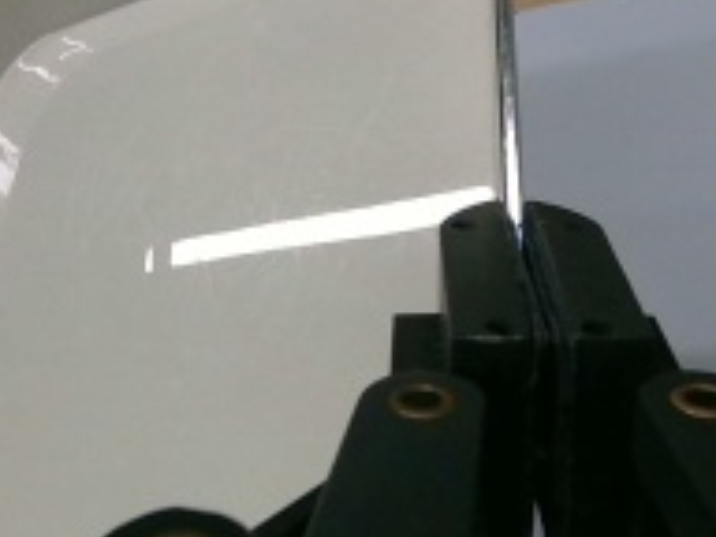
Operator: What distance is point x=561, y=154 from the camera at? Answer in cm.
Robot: The camera is 29.0 cm from point x=561, y=154.
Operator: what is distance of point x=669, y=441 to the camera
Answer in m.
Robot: 0.063 m.
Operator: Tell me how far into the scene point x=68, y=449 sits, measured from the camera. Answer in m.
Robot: 0.201 m.
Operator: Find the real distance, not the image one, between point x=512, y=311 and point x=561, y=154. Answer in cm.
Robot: My estimate is 22.0 cm.
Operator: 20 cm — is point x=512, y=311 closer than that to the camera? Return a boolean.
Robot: True
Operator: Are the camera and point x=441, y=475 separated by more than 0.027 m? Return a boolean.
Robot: True
